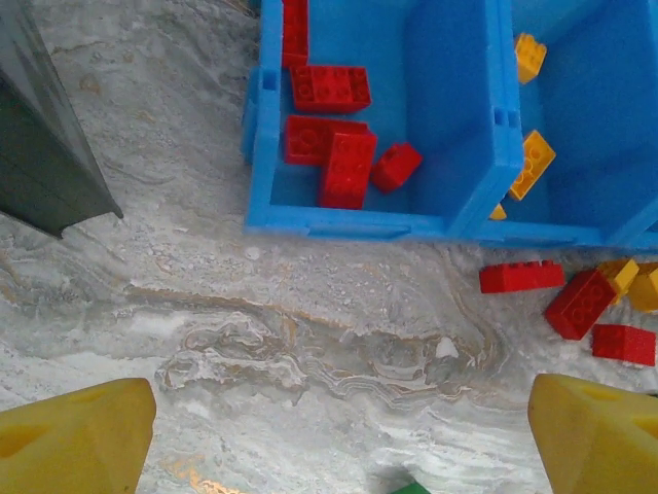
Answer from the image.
Prompt: Say whether pixel <417, 349> is located less than 16 centimeters from the camera that shot this.
Response: No

Prompt: From where this photo was taken, how far away is pixel <387, 90>? A rough figure will do.
Response: 36 centimeters

Prompt: Depth of pixel <537, 248> from the viewer? A rough figure will do.
Response: 35 centimeters

Prompt: Is pixel <358, 205> set back farther from the camera than pixel <583, 363>?
Response: No

Prompt: Compute the depth of pixel <53, 91> in camera coordinates. A rough figure will do.
Response: 22 centimeters

Prompt: What's the z-distance of pixel <163, 176> from the camera? A rough figure will do.
Response: 29 centimeters

